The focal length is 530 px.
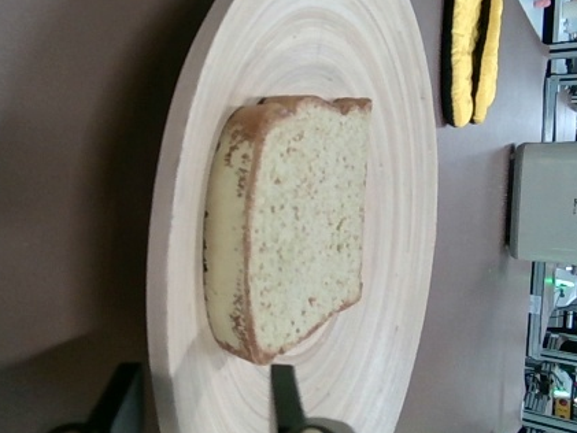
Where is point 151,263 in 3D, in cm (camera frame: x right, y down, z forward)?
(-3.8, 1.3, 14.6)

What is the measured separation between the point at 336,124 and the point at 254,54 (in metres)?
0.065

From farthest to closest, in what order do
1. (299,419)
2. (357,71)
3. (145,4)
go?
1. (357,71)
2. (145,4)
3. (299,419)

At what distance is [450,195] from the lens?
67.0 centimetres

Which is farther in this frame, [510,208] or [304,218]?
[510,208]

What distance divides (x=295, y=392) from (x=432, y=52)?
489 millimetres

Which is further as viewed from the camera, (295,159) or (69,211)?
(295,159)

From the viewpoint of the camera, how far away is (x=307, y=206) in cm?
23.2

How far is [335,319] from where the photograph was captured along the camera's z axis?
0.330 m

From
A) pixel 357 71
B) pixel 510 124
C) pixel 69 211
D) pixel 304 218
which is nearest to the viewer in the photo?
pixel 69 211

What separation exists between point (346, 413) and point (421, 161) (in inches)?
7.05

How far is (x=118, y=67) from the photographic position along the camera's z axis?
184 mm

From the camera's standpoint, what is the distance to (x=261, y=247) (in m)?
0.193

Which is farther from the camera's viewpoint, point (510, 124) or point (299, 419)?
point (510, 124)

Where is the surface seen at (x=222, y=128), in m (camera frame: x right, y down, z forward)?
(-0.024, -0.032, 0.192)

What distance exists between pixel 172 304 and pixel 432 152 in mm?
285

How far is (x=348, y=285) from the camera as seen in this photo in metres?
0.297

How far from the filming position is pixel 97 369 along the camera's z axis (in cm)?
18.4

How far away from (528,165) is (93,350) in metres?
1.116

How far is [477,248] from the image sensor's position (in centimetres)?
86.0

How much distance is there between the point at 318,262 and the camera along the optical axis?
25.3 cm

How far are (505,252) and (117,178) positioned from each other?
1.095 metres

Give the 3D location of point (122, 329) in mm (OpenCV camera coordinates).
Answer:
(-62, 42, 195)
